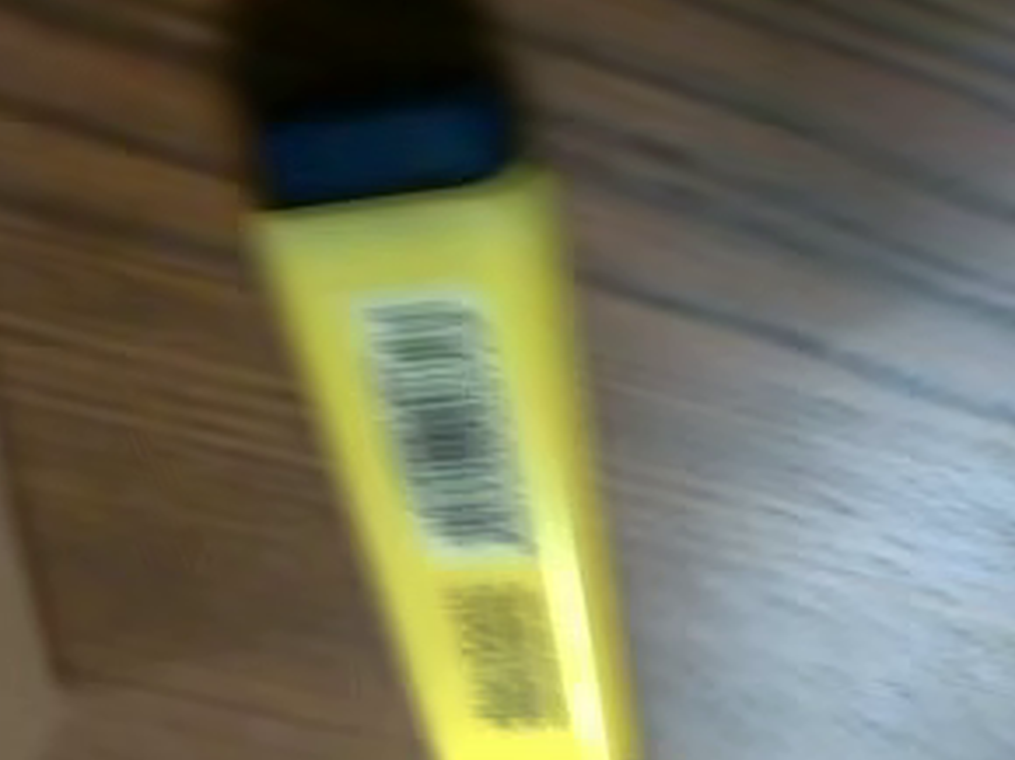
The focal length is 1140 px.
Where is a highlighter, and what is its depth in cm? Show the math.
Location: (453, 565)
Opposite edges: (332, 463), (592, 423)
Size in pixels = √((592 - 332)² + (463 - 423)²) = 263 px
Physical size ≈ 2.5 cm
Depth = focal length × physical size / size in pixels = 1140 × 2.5 / 263 = 10.8 cm
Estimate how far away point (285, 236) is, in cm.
9.6
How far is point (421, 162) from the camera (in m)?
0.09
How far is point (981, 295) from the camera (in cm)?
11.2
